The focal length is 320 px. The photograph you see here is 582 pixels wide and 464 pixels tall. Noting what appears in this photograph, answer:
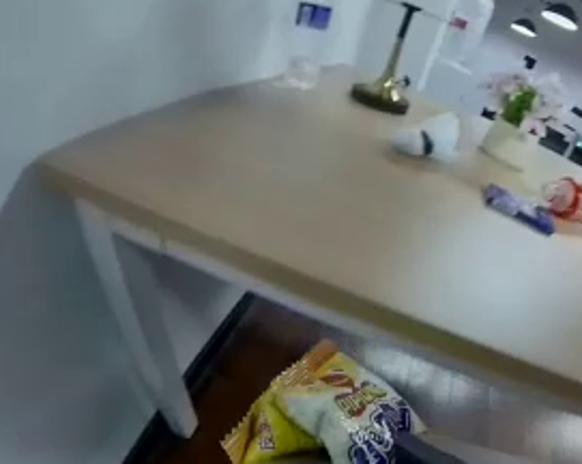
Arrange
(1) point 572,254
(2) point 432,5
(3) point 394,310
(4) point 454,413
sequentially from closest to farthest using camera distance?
(3) point 394,310
(1) point 572,254
(2) point 432,5
(4) point 454,413

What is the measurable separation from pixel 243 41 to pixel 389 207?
0.425 m

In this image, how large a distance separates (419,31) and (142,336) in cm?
138.3

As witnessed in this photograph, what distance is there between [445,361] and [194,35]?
50.5cm

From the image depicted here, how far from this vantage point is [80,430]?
451 millimetres

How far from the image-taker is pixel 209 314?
0.850 meters

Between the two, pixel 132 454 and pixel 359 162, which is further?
pixel 132 454

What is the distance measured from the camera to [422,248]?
0.869 ft

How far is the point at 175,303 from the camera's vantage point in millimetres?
677

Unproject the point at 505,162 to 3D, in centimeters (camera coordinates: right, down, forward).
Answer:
(41.4, -15.1, 55.0)

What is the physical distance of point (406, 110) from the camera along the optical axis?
0.654 m

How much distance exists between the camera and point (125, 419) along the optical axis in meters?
0.576

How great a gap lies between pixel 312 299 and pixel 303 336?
87.4cm

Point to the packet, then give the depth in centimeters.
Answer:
(331,424), 9.1 centimeters

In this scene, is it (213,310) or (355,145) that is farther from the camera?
(213,310)

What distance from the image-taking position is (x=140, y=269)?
391 mm

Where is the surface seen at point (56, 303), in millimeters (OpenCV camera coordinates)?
(-297, 80, 371)

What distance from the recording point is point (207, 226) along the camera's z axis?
24.5 cm
